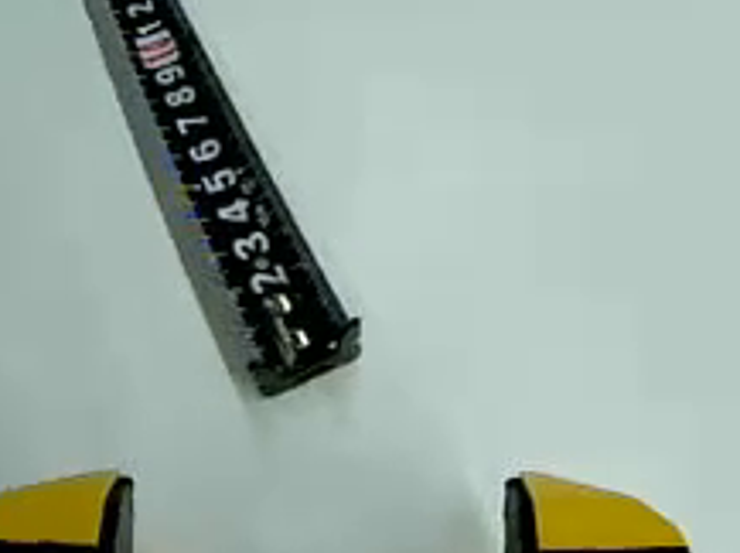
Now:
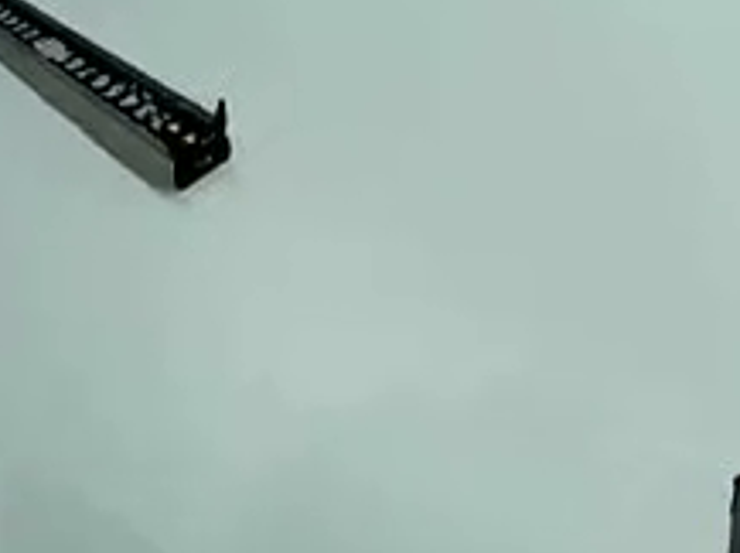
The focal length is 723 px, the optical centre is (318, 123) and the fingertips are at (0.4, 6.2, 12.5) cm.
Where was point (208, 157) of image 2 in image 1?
[320, 363]
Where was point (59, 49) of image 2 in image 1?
[168, 56]
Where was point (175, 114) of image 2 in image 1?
[293, 276]
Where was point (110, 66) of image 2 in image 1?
[225, 125]
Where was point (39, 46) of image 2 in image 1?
[143, 39]
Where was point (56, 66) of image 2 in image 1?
[153, 95]
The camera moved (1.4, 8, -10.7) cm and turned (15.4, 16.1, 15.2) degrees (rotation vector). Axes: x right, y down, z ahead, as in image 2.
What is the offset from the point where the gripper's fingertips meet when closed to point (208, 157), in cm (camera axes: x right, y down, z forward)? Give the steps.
Same point in image 1: (320, 363)
Lens distortion: small
With the camera's turn undone = (320, 363) rotated by (-15.4, -16.1, -15.2) degrees = (203, 635)
Disparity in y = 635 - 157 = 478 px
Pixels from centre = 635 - 123 = 512 px
Depth = (focal length * move down - pixels from centre * move ahead) / disparity = (723 * 8 - 512 * (-10.7)) / 478 = (5784 - (-5478.4)) / 478 = 11262.4 / 478 = 23.6 cm
Right of the camera = (x - centre x) * depth / focal length = (208 - 318) * 23.6 / 723 = -3.6 cm
Down from the camera = (y - centre y) * depth / focal length = (157 - 123) * 23.6 / 723 = 1.1 cm
From the fingertips = (right, down, depth) - fingertips = (-3.6, 1.1, 23.6) - (0.4, 6.2, 12.5) = (-4.0, -5.1, 11.1) cm
Would closing now pinch that exact spot? no
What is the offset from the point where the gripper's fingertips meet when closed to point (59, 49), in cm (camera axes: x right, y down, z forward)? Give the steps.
Same point in image 1: (168, 56)
Lens distortion: small
With the camera's turn undone = (168, 56) rotated by (-15.4, -16.1, -15.2) degrees = (-55, 332)
Disparity in y = 332 - 49 = 283 px
Pixels from centre = 332 - 123 = 209 px
Depth = (focal length * move down - pixels from centre * move ahead) / disparity = (723 * 8 - 209 * (-10.7)) / 283 = (5784 - (-2236.3)) / 283 = 8020.3 / 283 = 28.3 cm
Right of the camera: about -10.6 cm
Down from the camera: about -3.1 cm
From the fingertips = (right, down, depth) - fingertips = (-10.6, -3.1, 28.3) - (0.4, 6.2, 12.5) = (-11.0, -9.3, 15.8) cm
Would closing now pinch that exact spot? no
